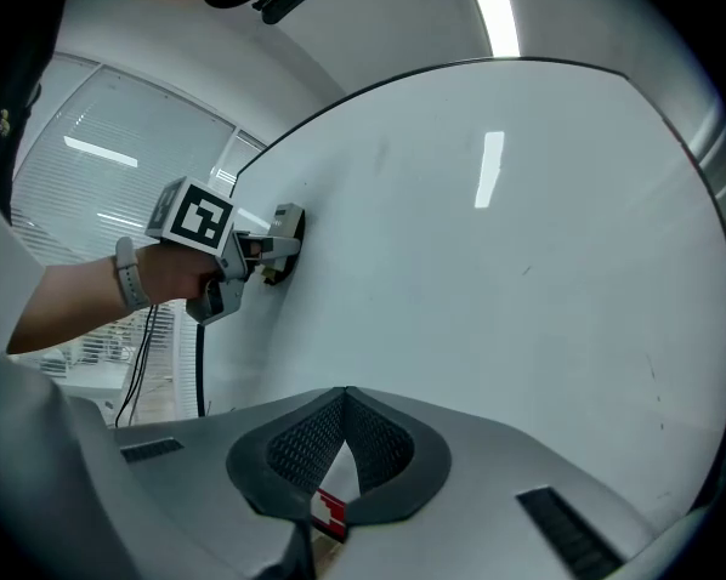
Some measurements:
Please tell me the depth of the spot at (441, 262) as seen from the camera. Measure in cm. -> 17.8
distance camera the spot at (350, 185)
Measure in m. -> 0.257
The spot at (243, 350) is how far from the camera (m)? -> 0.330
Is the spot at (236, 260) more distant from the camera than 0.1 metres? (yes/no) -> Yes.
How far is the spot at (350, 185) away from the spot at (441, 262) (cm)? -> 18.2
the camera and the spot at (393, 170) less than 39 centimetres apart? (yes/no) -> Yes.
